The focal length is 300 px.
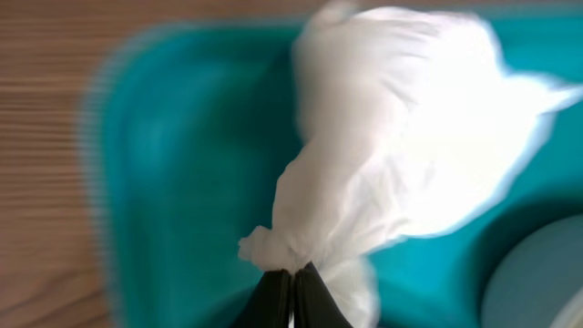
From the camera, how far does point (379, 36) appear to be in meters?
0.12

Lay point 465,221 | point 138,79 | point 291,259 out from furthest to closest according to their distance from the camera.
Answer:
point 465,221 > point 138,79 > point 291,259

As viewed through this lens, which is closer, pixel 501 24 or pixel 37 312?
pixel 501 24

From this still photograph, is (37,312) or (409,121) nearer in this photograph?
(409,121)

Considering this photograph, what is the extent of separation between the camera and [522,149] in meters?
0.14

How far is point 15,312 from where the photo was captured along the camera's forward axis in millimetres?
152

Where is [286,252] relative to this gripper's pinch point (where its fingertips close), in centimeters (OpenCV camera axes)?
(-0.1, -0.5, 0.2)

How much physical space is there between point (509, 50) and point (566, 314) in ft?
0.35

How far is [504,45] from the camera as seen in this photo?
129 millimetres

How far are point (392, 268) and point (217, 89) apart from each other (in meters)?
0.12

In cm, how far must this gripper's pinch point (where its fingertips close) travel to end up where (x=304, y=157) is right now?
5.2

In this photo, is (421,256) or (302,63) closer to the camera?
(302,63)

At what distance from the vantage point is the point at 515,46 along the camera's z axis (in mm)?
129

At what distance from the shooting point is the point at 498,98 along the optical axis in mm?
135

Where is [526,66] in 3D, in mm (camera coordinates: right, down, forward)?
(105, -44, 131)

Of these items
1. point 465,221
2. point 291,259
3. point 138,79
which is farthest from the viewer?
point 465,221

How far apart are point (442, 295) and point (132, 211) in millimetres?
160

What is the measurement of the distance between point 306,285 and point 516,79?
13.5cm

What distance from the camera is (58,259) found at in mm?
147

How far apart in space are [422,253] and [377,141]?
0.213 ft

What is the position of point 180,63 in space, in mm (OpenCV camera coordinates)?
(-47, -43, 124)

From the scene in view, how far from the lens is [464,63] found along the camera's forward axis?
4.99 inches

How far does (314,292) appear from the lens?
0.222ft

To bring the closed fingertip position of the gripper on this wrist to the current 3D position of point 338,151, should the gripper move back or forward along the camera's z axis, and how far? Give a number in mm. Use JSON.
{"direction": "forward", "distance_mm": 30}

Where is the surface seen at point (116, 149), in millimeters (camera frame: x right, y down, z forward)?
(-76, -7, 127)

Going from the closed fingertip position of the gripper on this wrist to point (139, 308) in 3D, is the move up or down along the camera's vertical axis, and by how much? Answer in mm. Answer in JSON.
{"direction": "down", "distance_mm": 37}

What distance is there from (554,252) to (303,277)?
0.415 feet
